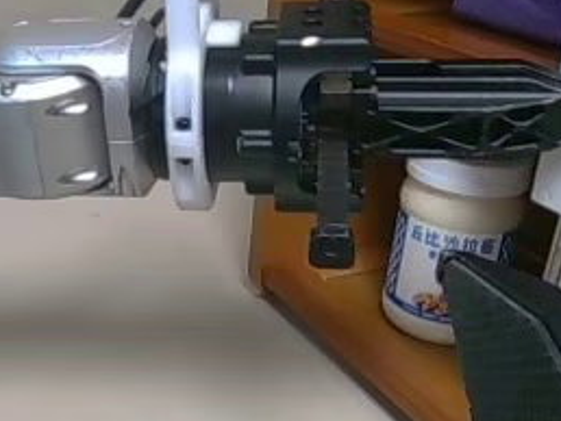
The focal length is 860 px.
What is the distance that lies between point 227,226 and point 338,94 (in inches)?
11.90

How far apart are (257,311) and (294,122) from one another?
224mm

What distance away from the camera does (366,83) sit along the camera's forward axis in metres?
0.244

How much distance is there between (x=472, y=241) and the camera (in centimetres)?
37.3

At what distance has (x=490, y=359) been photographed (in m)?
0.102

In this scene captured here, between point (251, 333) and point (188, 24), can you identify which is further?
point (251, 333)

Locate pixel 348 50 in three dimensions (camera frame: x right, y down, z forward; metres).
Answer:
(0.018, -0.043, 0.241)

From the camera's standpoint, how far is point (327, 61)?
242 mm

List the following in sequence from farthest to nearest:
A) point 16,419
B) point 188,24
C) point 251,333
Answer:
point 251,333, point 16,419, point 188,24

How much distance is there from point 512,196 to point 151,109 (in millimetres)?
175

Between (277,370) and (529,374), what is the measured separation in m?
0.327

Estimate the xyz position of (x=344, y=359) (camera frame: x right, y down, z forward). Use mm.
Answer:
(30, 72, 424)

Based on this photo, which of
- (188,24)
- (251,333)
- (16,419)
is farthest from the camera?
(251,333)

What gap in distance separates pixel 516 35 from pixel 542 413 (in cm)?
30.5

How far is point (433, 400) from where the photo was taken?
0.362m

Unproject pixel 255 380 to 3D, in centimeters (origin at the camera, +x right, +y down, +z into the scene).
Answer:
(-1.2, 8.0, 40.3)

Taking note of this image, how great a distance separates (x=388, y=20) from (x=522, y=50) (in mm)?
63

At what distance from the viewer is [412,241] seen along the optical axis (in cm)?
38.8

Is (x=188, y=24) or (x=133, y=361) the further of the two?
(x=133, y=361)

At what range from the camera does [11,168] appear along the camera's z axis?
264 mm

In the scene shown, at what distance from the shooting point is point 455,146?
256 mm

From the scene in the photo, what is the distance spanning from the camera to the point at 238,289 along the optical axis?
1.549 ft
